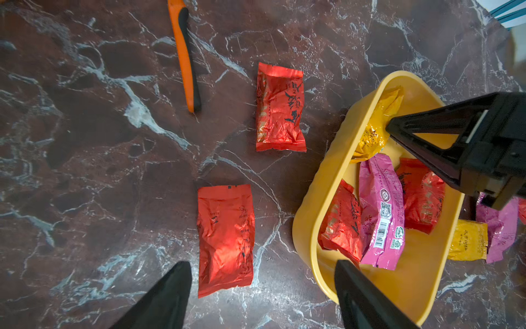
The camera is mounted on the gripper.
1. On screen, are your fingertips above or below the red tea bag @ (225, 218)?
Below
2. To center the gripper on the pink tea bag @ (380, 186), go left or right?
Right
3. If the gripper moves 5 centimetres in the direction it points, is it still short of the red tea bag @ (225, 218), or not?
Yes
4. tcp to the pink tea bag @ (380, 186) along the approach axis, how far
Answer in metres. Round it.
0.12 metres
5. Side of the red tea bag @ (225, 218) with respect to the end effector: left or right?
Left
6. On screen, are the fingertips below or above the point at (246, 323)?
Above
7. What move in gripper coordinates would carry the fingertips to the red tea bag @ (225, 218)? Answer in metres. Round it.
Left 0.04 metres; down 0.04 metres; forward 0.08 metres
